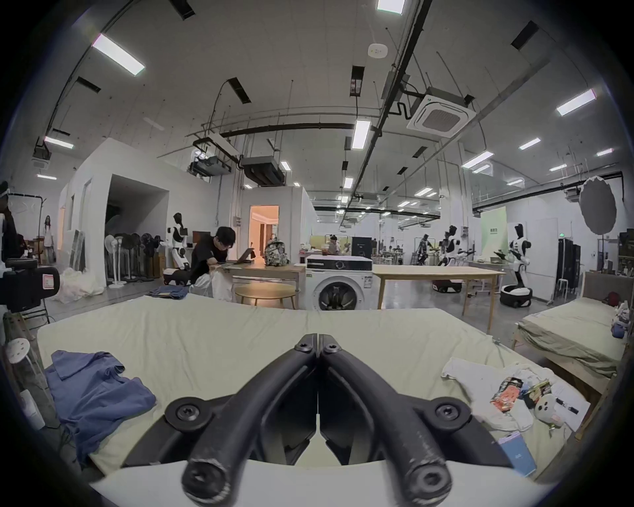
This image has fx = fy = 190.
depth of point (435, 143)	563 centimeters.
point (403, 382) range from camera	43 centimeters.
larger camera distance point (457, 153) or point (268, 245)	Point (457, 153).
